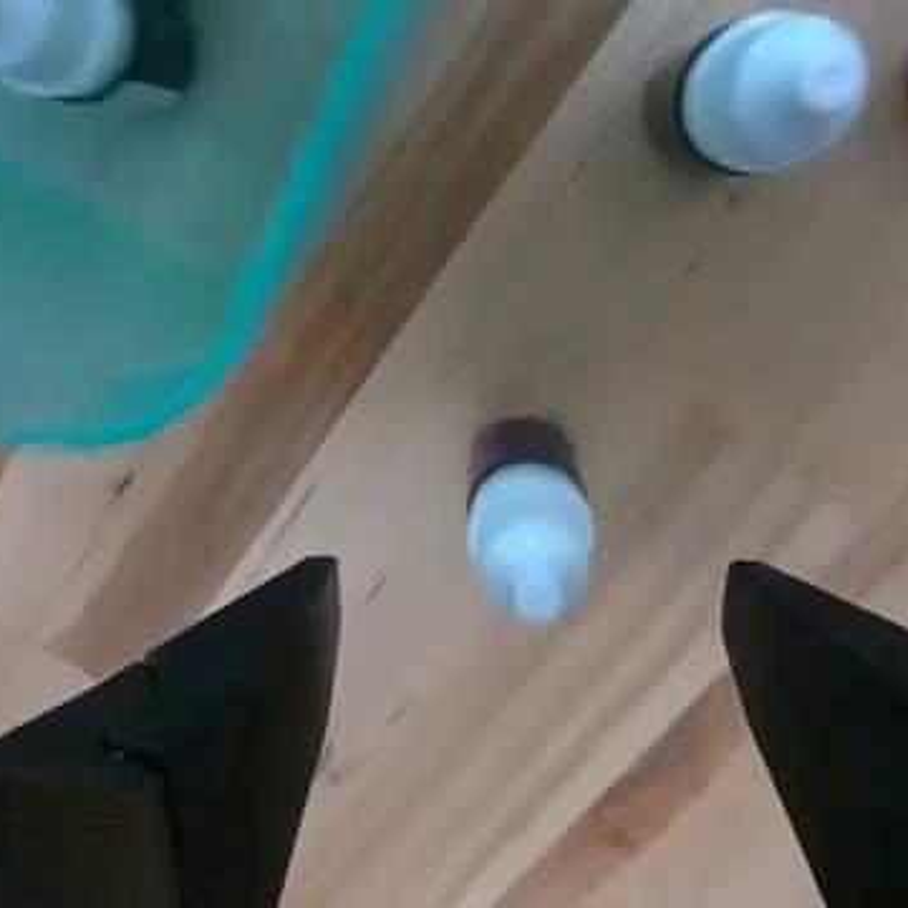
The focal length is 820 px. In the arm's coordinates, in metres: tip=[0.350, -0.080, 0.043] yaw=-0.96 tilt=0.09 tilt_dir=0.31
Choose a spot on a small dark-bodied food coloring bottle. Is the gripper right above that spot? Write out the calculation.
Small dark-bodied food coloring bottle: at (528, 513)
Where the gripper would land: (548, 603)
Gap right in the image ≈ -0.002 m
Gap up in the image ≈ 0.014 m
Image right, in the arm's axes = (cos(yaw), sin(yaw)) = (cos(-0.96), sin(-0.96)) = (0.574, -0.819)
Image up, in the arm's axes = (-sin(yaw), cos(yaw)) = (0.819, 0.574)
Move = gap right × image right + gap up × image up = -0.002 × (0.574, -0.819) + 0.014 × (0.819, 0.574) = (0.010, 0.010) m
Target = tip + move = (0.350, -0.080) + (0.010, 0.010) = (0.360, -0.070) m
Length of the move = √(0.010² + 0.010²) = 0.014 m
Lined up (within 0.02 m)? 0.014 < 0.02, so yes
